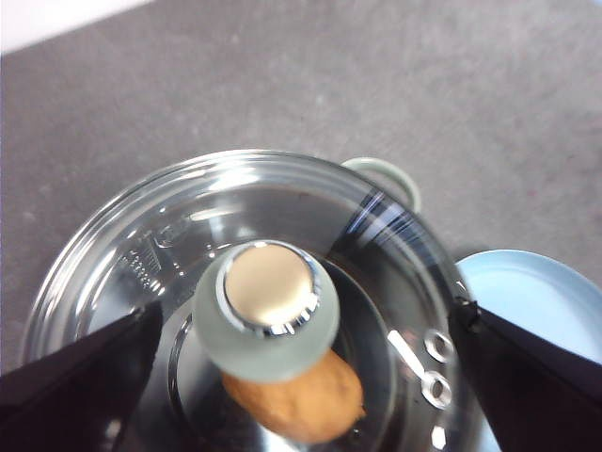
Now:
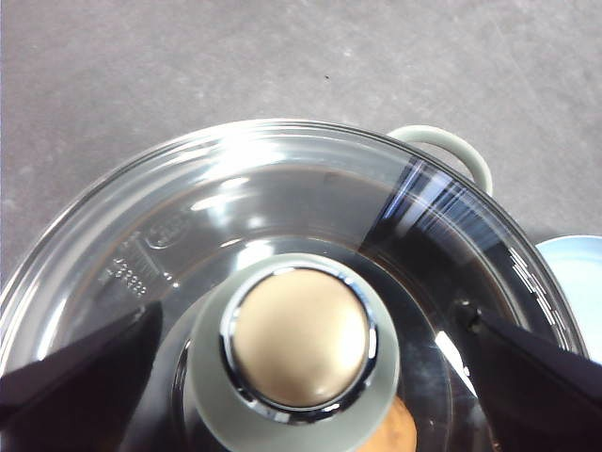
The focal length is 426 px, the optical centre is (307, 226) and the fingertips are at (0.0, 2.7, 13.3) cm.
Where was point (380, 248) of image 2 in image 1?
[342, 255]
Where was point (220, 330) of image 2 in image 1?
[217, 281]
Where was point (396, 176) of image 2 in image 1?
[347, 195]
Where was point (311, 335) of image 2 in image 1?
[276, 284]
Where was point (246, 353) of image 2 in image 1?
[235, 293]
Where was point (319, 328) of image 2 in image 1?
[281, 279]
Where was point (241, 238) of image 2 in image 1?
[229, 244]
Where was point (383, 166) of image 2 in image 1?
[337, 187]
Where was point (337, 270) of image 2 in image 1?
[299, 250]
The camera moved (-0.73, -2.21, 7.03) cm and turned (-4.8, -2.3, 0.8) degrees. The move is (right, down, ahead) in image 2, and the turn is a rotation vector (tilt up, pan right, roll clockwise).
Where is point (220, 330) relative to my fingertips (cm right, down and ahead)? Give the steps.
Same point in image 1: (217, 281)
Lens distortion: small
With the camera's turn undone = (217, 281) rotated by (4.8, 2.3, -0.8) degrees = (236, 246)
Disparity in y = 246 - 330 = -84 px
Pixels from centre = 246 - 226 = 20 px
Depth = (focal length * move down - pixels from centre * move ahead) / disparity = (426 * (-2.21) - 20 * 7.03) / (-84) = (-941.46 - 140.6) / (-84) = -1082.06 / (-84) = 12.9 cm
Right of the camera = (x - centre x) * depth / focal length = (220 - 307) * 12.9 / 426 = -2.6 cm
Down from the camera = (y - centre y) * depth / focal length = (330 - 226) * 12.9 / 426 = 3.1 cm
From the fingertips = (right, down, depth) - fingertips = (-2.6, 3.1, 12.9) - (0.0, 2.7, 13.3) = (-2.6, 0.4, -0.4) cm
Is that point where the fingertips would close? maybe
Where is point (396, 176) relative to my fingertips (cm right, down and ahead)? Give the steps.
Same point in image 1: (347, 195)
Lens distortion: small
With the camera's turn undone = (347, 195) rotated by (4.8, 2.3, -0.8) degrees = (364, 158)
Disparity in x = 364 - 396 = -32 px
Pixels from centre = 364 - 307 = 57 px
Depth = (focal length * move right - pixels from centre * move ahead) / disparity = (426 * (-0.73) - 57 * 7.03) / (-32) = (-310.98 - 400.71) / (-32) = -711.69 / (-32) = 22.2 cm
Right of the camera = (x - centre x) * depth / focal length = (396 - 307) * 22.2 / 426 = 4.6 cm
Down from the camera = (y - centre y) * depth / focal length = (176 - 226) * 22.2 / 426 = -2.6 cm
From the fingertips = (right, down, depth) - fingertips = (4.6, -2.6, 22.2) - (0.0, 2.7, 13.3) = (4.6, -5.3, 8.9) cm
Is that point where the fingertips would close? no
